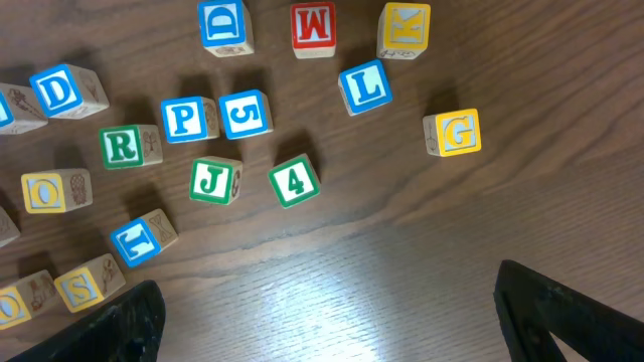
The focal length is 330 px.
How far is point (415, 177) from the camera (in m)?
0.27
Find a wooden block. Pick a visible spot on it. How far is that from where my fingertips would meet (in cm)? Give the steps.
Where the fingertips would meet: pixel (318, 299), depth ≈ 9.5 cm
Wooden block: pixel (453, 131), depth ≈ 22.9 cm
Ahead = object depth − fingertip depth = 22.9 − 9.5 = 13.4 cm
Right of the fingertips ≈ 9.5 cm
Down from the fingertips ≈ -6.9 cm
Straight-line distance = √(ahead² + right² + down²) = √(13.4² + 9.5² + (-6.9)²) = 17.8 cm
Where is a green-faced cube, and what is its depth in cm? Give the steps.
Position in the image: (131, 142)
Edges: (129, 126), (133, 166)
Apparent size = √((133 − 129)² + (166 − 126)²) = 40 px
True size ≈ 2.9 cm
Distance from the camera = focal length × true size / apparent size = 330 × 2.9 / 40 = 23.9 cm
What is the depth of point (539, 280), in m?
0.08
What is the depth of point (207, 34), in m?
0.22
